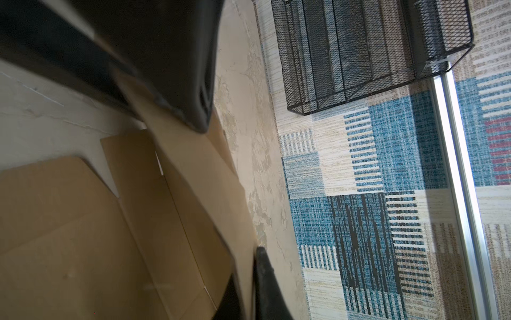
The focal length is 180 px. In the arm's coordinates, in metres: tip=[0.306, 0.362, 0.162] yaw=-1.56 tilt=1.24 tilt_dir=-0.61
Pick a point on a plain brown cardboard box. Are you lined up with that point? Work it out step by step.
Plain brown cardboard box: at (142, 255)
Where the gripper would land, going straight down: (116, 251)
Offset right in the image ≈ 0.025 m
Offset up in the image ≈ -0.003 m
Image right, in the arm's axes = (cos(yaw), sin(yaw)) = (cos(-1.56), sin(-1.56)) = (0.011, -1.000)
Image up, in the arm's axes = (-sin(yaw), cos(yaw)) = (1.000, 0.011)
Move = offset right × image right + offset up × image up = 0.025 × (0.011, -1.000) + (-0.003) × (1.000, 0.011) = (-0.003, -0.025) m
New position = tip + move = (0.306, 0.362) + (-0.003, -0.025) = (0.303, 0.337) m
Length of the move = √((-0.003)² + (-0.025)²) = 0.025 m
Lined up (within 0.02 m)? 0.025 ≥ 0.02, so no
